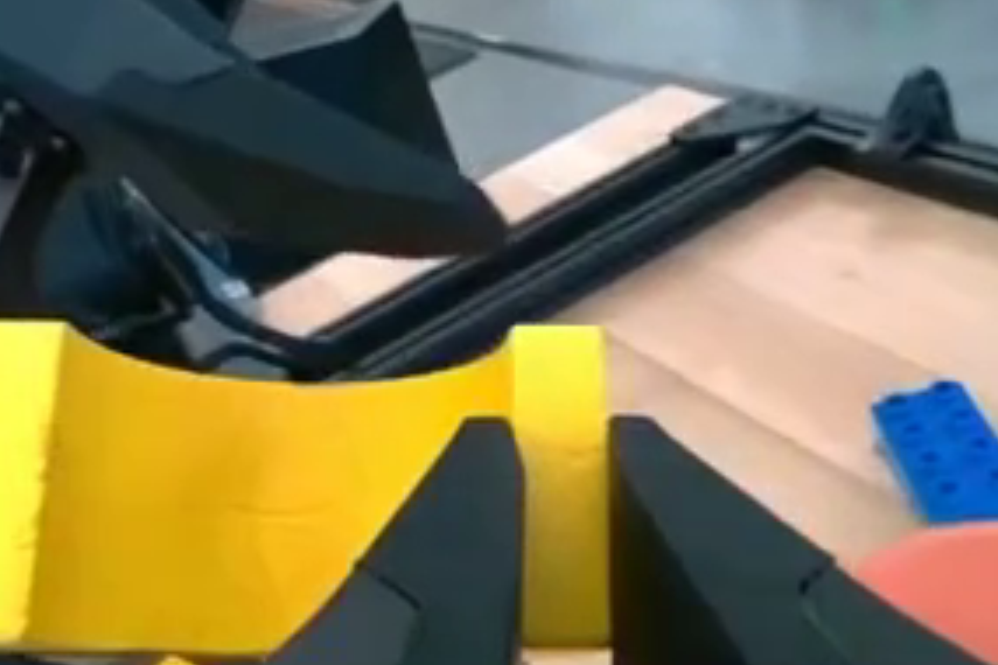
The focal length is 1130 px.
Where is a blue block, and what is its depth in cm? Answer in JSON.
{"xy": [954, 463], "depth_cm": 36.1}
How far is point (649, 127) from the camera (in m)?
0.701
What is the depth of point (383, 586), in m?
0.070
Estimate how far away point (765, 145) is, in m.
0.608
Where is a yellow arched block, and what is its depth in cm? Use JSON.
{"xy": [173, 498], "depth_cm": 11.4}
